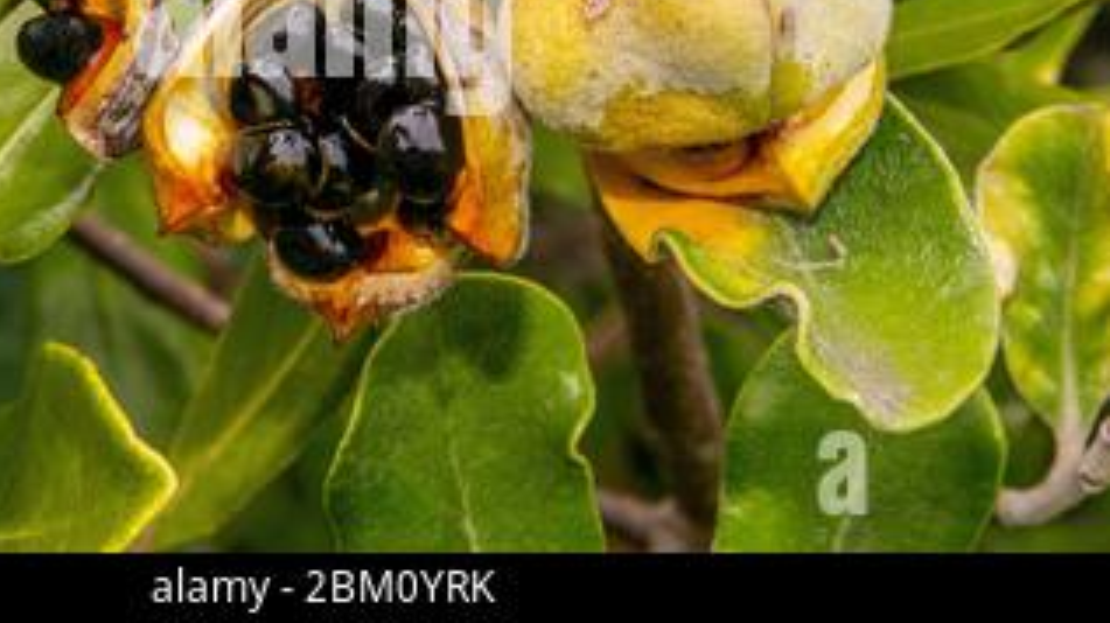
How wide do my fingers need to spread to hold the stem located at (674,376) (m)? Number only. -> 0.004
Which is at a greater distance from the camera, the stem located at (674,376) or the black seed located at (421,152)? -> stem
